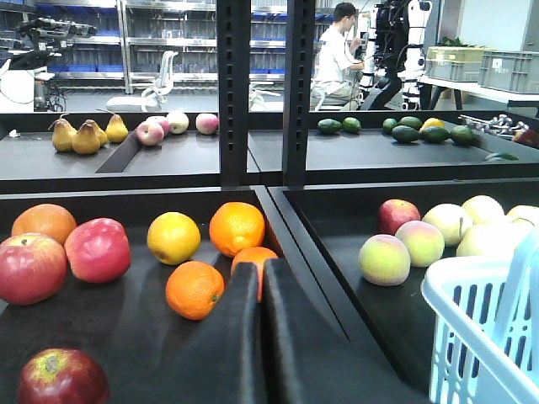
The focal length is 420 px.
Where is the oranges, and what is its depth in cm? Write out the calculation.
Pixel: (237, 228)
Opposite edges: (210, 238), (263, 215)
Apparent size = √((263 − 210)² + (238 − 215)²) = 58 px
Real size ≈ 9.4 cm
Distance from the camera = focal length × real size / apparent size = 420 × 9.4 / 58 = 68.1 cm
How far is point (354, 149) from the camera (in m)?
1.348
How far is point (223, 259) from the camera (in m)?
0.691
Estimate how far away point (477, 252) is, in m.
0.635
